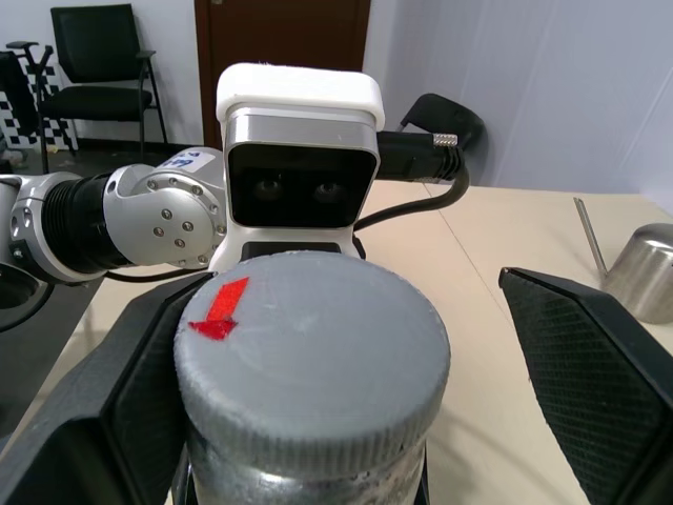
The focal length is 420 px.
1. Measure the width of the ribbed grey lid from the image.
~4.3 cm
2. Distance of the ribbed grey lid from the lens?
~6.2 cm
